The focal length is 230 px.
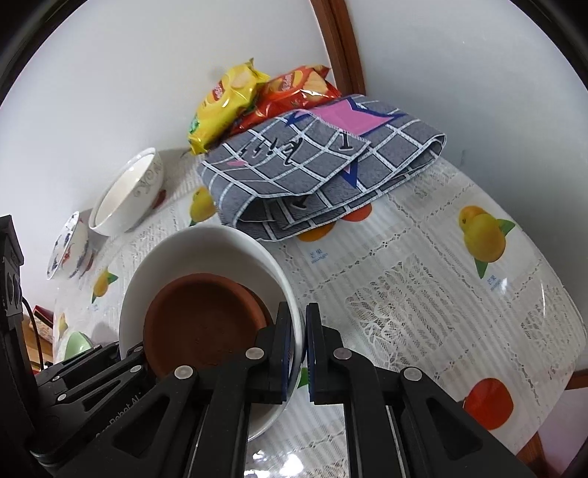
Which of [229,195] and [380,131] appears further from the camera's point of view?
[380,131]

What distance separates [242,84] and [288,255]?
27.6 cm

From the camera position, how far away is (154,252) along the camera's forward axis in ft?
0.414

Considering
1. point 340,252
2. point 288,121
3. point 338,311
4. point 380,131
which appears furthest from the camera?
point 288,121

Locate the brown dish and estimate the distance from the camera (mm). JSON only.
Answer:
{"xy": [205, 313], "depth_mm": 117}

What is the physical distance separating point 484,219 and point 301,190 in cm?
19.5

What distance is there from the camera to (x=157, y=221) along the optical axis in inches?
12.59

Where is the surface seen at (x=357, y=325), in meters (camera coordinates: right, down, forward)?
(0.050, 0.068, 0.168)

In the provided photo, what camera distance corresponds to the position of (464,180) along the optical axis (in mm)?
205

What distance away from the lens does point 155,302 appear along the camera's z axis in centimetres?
10.9

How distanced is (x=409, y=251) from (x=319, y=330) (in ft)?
0.452

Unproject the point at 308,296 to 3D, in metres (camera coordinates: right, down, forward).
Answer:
(0.012, 0.050, 0.193)

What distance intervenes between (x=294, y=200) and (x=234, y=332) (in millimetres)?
147

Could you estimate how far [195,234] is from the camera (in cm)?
12.7

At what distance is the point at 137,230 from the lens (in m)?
0.331

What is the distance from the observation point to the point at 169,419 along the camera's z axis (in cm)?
4.1

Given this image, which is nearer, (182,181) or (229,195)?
(229,195)

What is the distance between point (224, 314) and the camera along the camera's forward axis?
117mm

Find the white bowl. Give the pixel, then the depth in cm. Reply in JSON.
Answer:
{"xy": [205, 250], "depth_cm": 13.3}
